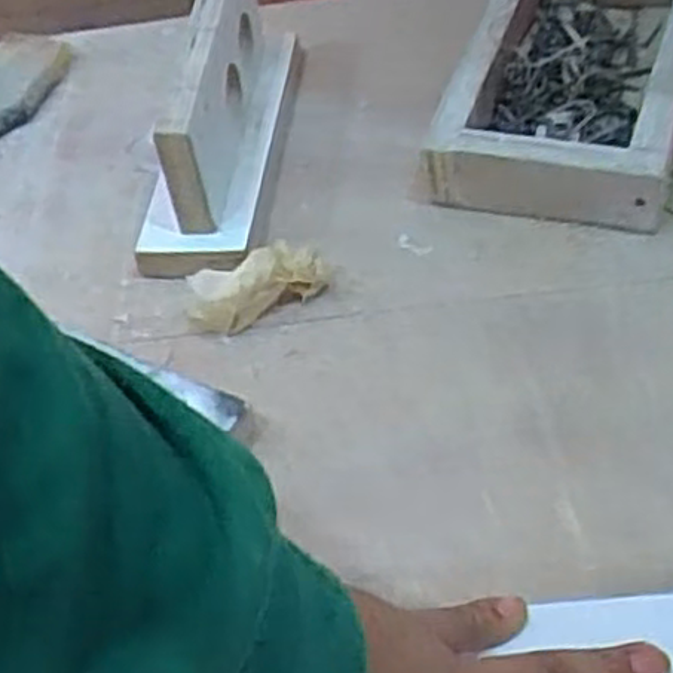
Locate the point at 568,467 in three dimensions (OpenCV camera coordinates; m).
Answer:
(0.097, 0.054, 0.436)

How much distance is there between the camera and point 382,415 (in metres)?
0.466

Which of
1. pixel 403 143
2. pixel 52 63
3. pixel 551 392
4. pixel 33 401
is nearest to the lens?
pixel 33 401

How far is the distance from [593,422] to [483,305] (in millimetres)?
86

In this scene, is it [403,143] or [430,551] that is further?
[403,143]

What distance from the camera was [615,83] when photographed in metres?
0.583

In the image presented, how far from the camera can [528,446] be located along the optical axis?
445 millimetres

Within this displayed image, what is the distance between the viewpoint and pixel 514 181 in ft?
1.701

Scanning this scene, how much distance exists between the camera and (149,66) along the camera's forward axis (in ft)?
2.186

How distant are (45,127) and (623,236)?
0.346 m

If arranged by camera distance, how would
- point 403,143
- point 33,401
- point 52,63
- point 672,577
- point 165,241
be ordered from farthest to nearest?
point 52,63
point 403,143
point 165,241
point 672,577
point 33,401

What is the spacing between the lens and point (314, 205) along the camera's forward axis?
0.563 m

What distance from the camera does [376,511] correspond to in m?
0.430

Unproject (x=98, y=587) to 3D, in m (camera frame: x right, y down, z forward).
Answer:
(-0.049, 0.051, 0.214)

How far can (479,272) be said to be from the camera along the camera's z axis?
0.517 m

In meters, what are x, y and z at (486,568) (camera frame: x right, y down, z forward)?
(0.058, 0.090, 0.406)

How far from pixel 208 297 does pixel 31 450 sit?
0.286 metres

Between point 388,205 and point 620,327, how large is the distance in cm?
14.2

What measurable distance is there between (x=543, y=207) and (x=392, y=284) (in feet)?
0.275

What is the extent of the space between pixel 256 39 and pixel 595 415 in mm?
295

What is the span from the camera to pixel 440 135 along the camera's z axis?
1.728 feet

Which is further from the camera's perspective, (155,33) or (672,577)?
(155,33)

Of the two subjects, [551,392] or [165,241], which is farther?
[165,241]
